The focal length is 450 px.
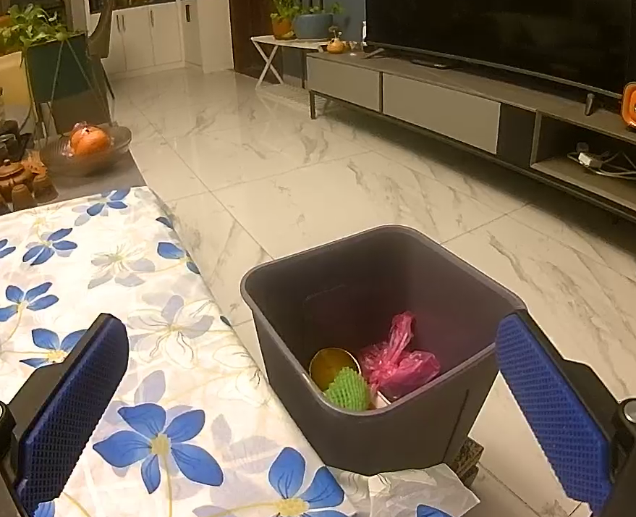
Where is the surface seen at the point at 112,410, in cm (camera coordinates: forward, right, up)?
(36.1, -18.4, -14.4)

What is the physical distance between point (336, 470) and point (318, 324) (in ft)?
0.79

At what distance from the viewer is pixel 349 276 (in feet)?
1.84

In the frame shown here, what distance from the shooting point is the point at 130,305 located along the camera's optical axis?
1.618ft

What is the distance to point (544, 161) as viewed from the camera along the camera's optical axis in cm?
132.9

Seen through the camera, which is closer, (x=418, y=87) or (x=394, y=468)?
(x=394, y=468)

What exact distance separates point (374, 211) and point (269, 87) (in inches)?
88.36

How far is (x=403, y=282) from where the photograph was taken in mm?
580

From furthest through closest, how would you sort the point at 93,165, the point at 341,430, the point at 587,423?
the point at 93,165, the point at 341,430, the point at 587,423

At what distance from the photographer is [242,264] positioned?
50.02 inches

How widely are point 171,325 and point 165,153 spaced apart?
1877 mm

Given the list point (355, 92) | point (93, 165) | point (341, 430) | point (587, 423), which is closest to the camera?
point (587, 423)

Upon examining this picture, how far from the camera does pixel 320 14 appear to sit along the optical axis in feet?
7.87

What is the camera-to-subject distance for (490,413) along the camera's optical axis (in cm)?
77.4

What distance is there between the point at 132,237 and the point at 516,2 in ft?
5.08

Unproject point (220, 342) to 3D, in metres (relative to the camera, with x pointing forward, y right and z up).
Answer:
(0.445, -0.098, -0.087)

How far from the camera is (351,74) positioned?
6.653 ft

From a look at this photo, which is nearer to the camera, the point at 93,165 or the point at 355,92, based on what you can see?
the point at 93,165

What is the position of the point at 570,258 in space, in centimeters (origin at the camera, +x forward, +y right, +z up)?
(120.2, 76.1, -2.3)

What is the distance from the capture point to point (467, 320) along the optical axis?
0.49 metres

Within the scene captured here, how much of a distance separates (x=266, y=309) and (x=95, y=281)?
23.4 cm

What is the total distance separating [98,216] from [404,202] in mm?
1115

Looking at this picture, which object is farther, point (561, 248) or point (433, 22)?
point (433, 22)
